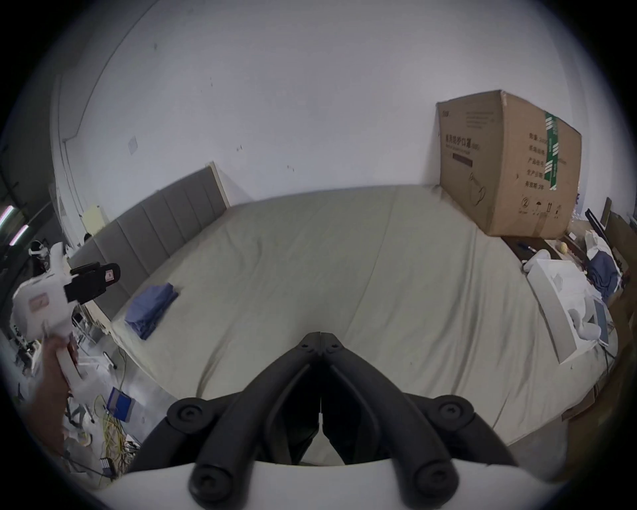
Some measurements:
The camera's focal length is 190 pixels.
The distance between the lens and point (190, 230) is 1.006 m.
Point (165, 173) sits 1.298 m from the camera.
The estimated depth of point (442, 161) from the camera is 0.854 m.
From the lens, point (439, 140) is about 0.811 m away.
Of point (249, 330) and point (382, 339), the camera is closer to point (382, 339).
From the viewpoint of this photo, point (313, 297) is 0.443 m away.
